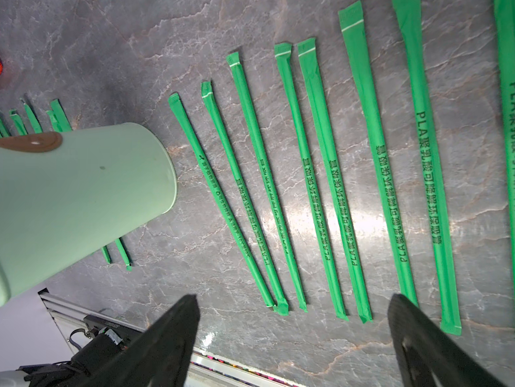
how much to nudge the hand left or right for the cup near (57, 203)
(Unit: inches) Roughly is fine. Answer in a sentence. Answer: The lateral move that lines the hand up with the cup near (57, 203) is 7 in to the left.
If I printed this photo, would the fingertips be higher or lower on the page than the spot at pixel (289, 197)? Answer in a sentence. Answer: The fingertips are lower in the photo.
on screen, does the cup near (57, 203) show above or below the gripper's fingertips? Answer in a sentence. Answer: The cup near (57, 203) appears above the gripper's fingertips in the photo.
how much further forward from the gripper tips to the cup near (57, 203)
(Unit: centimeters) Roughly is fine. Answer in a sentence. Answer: The forward offset of the cup near (57, 203) from the gripper's fingertips along the gripper's pointing direction is 7 cm.
